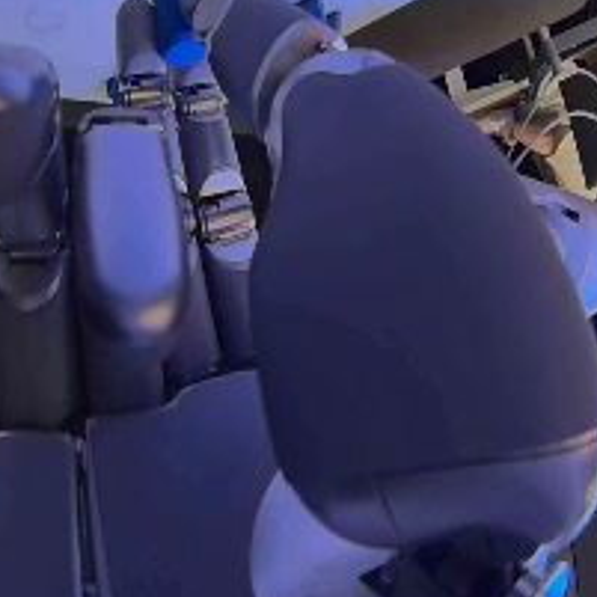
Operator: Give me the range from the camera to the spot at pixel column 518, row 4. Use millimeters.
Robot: 397 mm
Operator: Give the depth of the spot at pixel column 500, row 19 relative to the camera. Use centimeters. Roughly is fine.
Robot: 43 cm
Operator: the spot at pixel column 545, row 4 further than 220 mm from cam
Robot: Yes
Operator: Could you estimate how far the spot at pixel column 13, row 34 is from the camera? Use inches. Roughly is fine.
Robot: 6 in
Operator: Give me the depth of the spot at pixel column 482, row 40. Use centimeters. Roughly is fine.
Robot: 50 cm
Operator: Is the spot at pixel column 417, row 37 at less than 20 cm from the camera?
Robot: No
